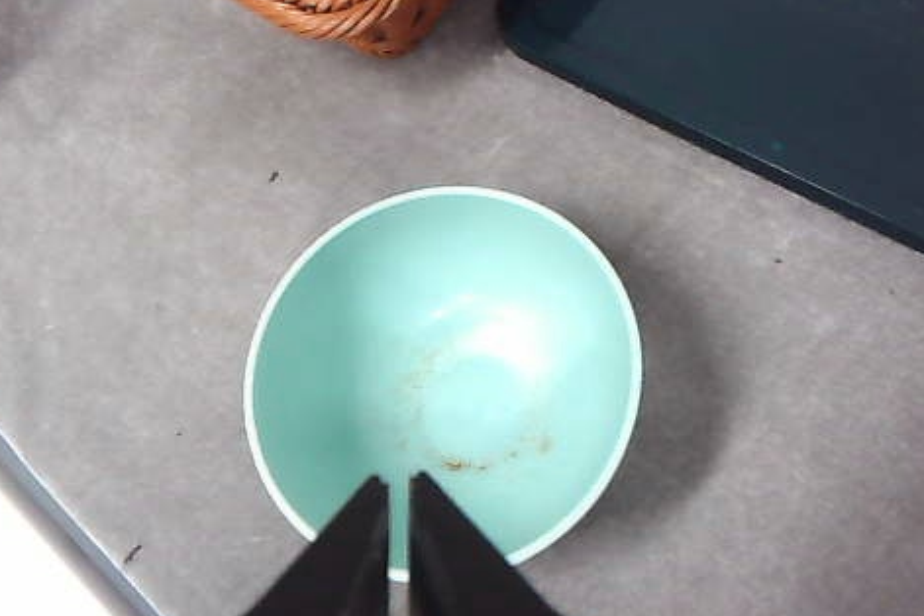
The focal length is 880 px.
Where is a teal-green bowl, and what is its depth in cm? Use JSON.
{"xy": [450, 338], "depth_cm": 31.9}
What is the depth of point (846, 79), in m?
0.31
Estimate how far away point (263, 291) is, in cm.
35.3
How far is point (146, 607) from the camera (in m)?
0.32
